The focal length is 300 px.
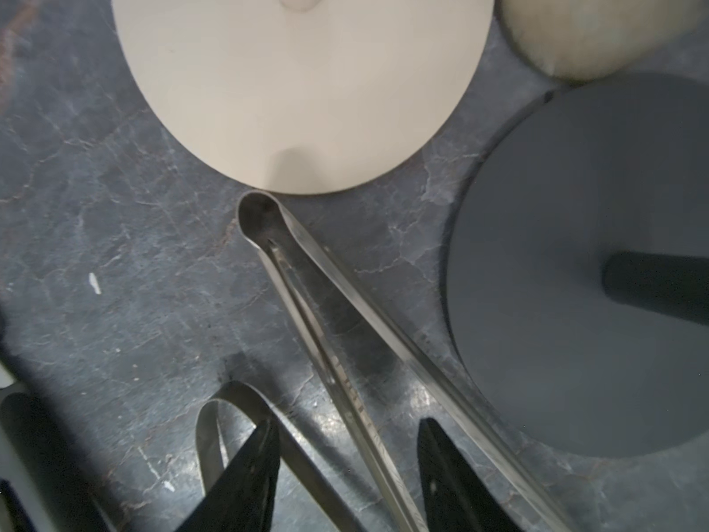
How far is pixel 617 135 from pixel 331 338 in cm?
13.2

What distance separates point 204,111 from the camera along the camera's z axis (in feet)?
0.369

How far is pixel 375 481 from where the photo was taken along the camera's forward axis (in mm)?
130

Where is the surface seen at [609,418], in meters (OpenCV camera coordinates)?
(0.105, 0.059, 0.125)

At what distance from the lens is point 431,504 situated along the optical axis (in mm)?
84

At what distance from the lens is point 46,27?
112 mm

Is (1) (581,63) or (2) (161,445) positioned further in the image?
(2) (161,445)

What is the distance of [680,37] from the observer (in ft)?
0.370

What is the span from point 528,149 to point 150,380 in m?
0.178

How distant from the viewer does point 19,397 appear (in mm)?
123

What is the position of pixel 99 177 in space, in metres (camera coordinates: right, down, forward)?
(-0.104, -0.034, 0.118)

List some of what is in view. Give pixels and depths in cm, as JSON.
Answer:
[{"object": "steel tong", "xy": [348, 386], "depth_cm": 12.6}]

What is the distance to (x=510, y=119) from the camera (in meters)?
0.117

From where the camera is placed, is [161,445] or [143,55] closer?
[143,55]

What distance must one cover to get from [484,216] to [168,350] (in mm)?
140

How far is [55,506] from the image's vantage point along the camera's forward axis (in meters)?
0.118

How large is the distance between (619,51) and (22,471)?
26.8cm
